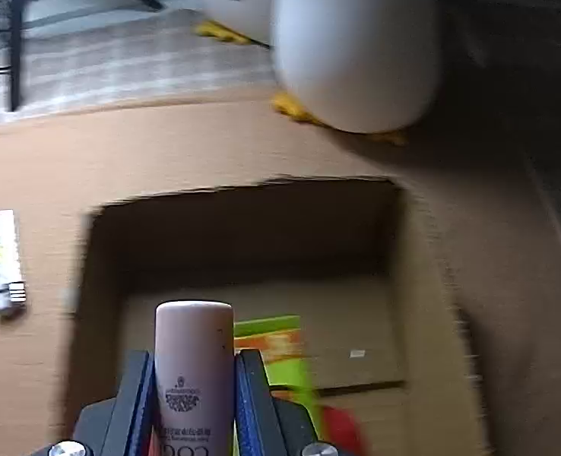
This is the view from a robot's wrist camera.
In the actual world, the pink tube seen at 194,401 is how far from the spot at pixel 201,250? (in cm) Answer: ~17.2 centimeters.
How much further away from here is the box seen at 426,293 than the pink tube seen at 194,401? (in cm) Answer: ~12.7 centimeters.
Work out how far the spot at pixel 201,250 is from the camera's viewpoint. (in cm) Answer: ~26.7 centimeters.
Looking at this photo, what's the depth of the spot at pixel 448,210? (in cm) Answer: ~31.0 centimeters.
